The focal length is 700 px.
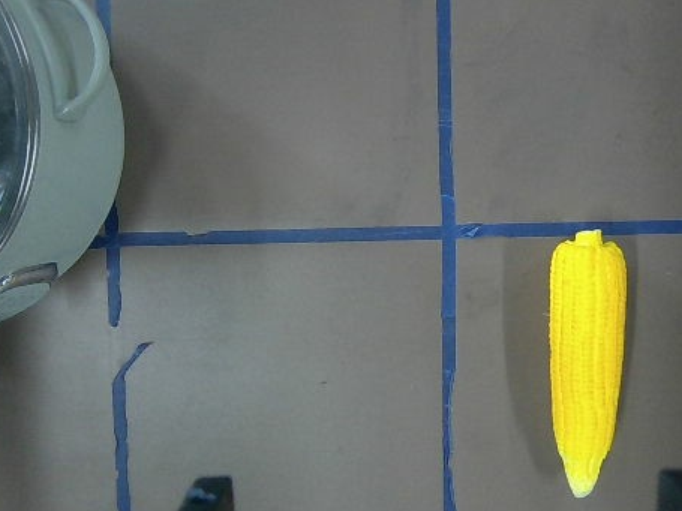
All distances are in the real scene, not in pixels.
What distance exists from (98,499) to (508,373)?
319 millimetres

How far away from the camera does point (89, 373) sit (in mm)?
526

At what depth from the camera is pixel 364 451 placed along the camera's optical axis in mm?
517

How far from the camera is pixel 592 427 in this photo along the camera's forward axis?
0.46 metres

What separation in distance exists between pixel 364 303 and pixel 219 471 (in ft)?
0.54

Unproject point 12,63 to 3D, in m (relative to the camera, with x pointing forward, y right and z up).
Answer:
(0.374, -0.172, 0.101)

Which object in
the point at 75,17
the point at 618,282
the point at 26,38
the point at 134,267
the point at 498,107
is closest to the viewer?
the point at 26,38

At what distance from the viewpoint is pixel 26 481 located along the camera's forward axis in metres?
0.54

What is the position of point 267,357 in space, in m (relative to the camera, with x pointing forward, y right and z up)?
(0.515, -0.053, -0.074)

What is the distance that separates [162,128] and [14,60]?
13.9 cm

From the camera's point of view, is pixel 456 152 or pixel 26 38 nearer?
pixel 26 38

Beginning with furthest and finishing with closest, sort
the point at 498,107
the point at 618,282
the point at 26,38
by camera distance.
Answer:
the point at 498,107, the point at 618,282, the point at 26,38

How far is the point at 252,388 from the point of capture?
0.52 meters

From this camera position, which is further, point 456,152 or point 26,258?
point 456,152

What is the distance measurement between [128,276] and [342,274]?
15.6 cm

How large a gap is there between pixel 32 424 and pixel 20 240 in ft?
0.66

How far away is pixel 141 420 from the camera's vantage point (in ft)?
1.73

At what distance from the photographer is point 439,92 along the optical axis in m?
0.49

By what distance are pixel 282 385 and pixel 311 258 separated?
3.79 inches

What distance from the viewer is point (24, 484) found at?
53.8 centimetres

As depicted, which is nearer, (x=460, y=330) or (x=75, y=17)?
(x=75, y=17)

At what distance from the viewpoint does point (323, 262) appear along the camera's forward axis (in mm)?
506

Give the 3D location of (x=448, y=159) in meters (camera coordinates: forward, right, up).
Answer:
(0.491, 0.077, 0.069)
